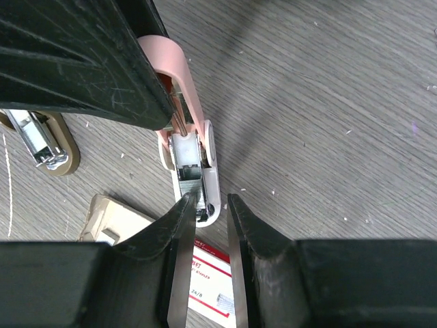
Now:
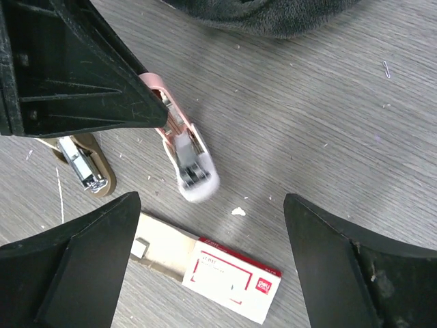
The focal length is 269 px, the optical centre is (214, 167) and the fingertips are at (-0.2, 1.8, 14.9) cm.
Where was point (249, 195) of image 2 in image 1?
[247, 187]
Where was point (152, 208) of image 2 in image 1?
[125, 194]
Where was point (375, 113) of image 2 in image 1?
[415, 96]
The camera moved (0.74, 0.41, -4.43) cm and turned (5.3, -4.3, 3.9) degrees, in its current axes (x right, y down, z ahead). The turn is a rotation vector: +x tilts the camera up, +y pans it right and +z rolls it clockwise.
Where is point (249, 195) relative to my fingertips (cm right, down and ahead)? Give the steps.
Same point in image 1: (247, 187)
Lens distortion: small
Without the rotation = (247, 187) rotated by (-5.3, 4.3, -3.9) degrees = (270, 210)
Shift in x = 270 - 249 = 21 px
Pixels from centre = 270 - 214 = 56 px
Depth = (focal length * move right - pixels from centre * move ahead) / shift = (269 * 0.74 - 56 * (-4.43)) / 21 = (199.06 - (-248.08)) / 21 = 447.14 / 21 = 21.3 cm
Right of the camera = (x - centre x) * depth / focal length = (249 - 214) * 21.3 / 269 = 2.8 cm
Down from the camera = (y - centre y) * depth / focal length = (195 - 167) * 21.3 / 269 = 2.2 cm
Offset = (right, down, depth) - fingertips = (2.8, 2.2, 21.3) - (-0.2, 1.8, 14.9) = (3.0, 0.4, 6.4) cm
If I closed now, would that point be between the fingertips? no
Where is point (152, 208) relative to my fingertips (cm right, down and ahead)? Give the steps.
Same point in image 1: (125, 194)
Lens distortion: small
Without the rotation = (125, 194) rotated by (-5.3, 4.3, -3.9) degrees = (149, 224)
Shift in y = 224 - 208 = 16 px
Pixels from centre = 224 - 167 = 57 px
Depth = (focal length * move down - pixels from centre * move ahead) / shift = (269 * 0.41 - 57 * (-4.43)) / 16 = (110.29 - (-252.51)) / 16 = 362.8 / 16 = 22.7 cm
Right of the camera = (x - centre x) * depth / focal length = (152 - 214) * 22.7 / 269 = -5.2 cm
Down from the camera = (y - centre y) * depth / focal length = (208 - 167) * 22.7 / 269 = 3.5 cm
Offset = (right, down, depth) - fingertips = (-5.2, 3.5, 22.7) - (-0.2, 1.8, 14.9) = (-5.0, 1.7, 7.8) cm
If I closed now, would that point be between the fingertips? no
